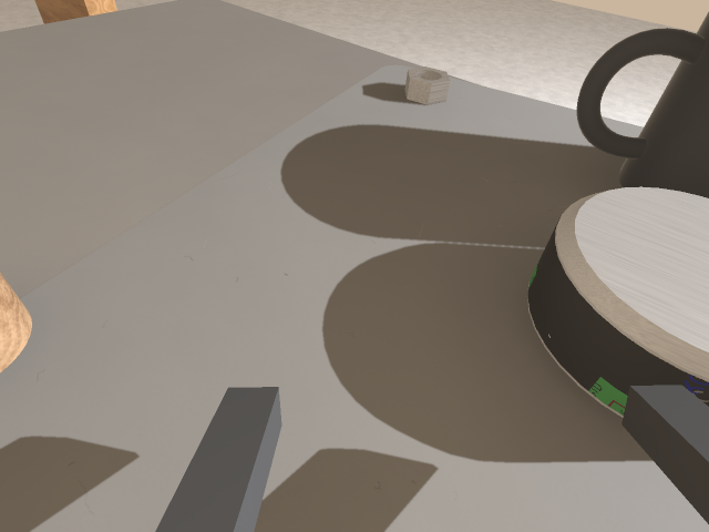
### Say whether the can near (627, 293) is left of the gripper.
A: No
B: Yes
A: No

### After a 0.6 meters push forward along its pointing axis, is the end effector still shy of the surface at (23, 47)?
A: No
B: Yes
A: No

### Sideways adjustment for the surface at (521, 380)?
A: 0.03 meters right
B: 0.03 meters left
A: 0.03 meters right

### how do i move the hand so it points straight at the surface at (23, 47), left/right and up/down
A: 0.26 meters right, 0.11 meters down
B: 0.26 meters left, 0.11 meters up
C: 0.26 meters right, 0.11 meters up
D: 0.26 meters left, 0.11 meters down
B: 0.26 meters left, 0.11 meters up

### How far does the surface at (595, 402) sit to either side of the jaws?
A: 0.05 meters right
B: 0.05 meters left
A: 0.05 meters right

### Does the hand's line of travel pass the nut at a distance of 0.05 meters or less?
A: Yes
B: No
B: No

